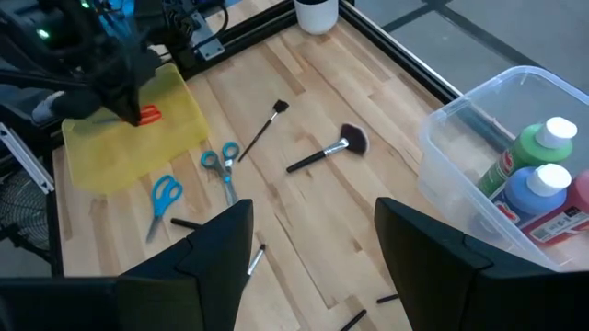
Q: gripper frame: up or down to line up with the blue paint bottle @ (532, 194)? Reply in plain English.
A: To aim directly at the blue paint bottle @ (532, 194), the end effector must shift, in its own frame, down.
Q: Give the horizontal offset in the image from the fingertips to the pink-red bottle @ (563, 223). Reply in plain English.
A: Looks like 29.9 cm right.
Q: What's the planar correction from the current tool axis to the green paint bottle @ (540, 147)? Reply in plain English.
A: Move the gripper 26.3 cm right and 4.1 cm down.
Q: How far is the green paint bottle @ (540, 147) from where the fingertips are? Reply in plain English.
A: roughly 34.3 cm
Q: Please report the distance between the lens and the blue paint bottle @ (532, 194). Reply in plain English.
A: That's 30.1 cm.
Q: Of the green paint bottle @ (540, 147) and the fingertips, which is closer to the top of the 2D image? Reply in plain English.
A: The green paint bottle @ (540, 147) is nearer the top of the 2D image than the fingertips.
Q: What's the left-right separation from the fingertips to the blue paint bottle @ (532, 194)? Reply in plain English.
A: I'd say 23.3 cm right.
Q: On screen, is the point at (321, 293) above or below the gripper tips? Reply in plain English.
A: In the picture, the point at (321, 293) is below the gripper tips.
